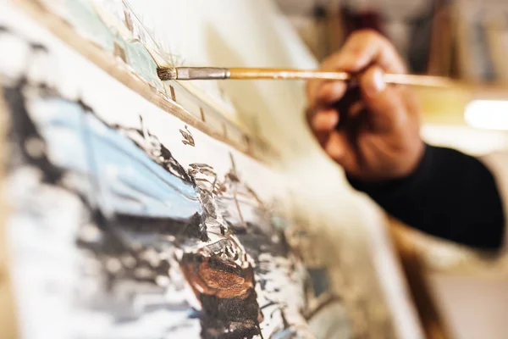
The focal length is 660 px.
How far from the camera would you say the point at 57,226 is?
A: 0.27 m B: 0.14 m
A: 0.27 m
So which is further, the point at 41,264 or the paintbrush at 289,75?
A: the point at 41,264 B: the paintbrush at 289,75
B: the paintbrush at 289,75
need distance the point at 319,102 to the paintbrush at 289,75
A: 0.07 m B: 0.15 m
A: 0.07 m
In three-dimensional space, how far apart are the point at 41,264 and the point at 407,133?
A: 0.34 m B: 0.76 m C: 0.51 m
A: 0.34 m
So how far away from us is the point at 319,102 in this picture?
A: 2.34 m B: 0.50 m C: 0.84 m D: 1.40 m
B: 0.50 m
